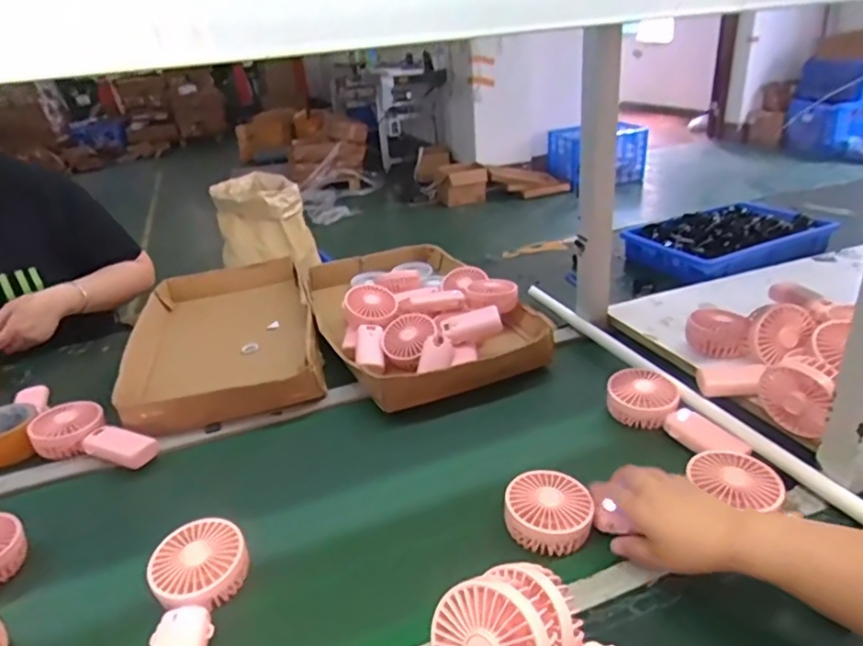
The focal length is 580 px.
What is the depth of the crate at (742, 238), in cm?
119.3
